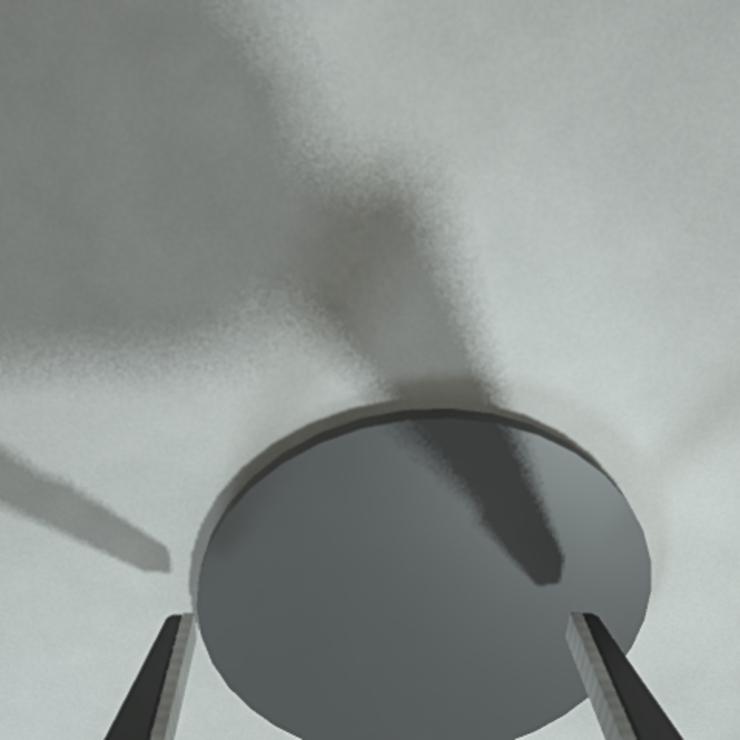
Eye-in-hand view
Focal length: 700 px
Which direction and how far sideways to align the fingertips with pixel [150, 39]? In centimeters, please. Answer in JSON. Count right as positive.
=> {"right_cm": -3.8}
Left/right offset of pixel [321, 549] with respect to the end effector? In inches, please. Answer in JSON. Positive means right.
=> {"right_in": -0.5}
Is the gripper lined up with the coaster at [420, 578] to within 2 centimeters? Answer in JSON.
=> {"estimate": true}
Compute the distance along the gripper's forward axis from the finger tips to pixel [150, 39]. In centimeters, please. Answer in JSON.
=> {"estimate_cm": 1.1}
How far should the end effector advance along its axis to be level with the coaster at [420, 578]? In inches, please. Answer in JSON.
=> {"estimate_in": 0.4}
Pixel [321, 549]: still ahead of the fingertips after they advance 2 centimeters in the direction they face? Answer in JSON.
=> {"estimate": false}
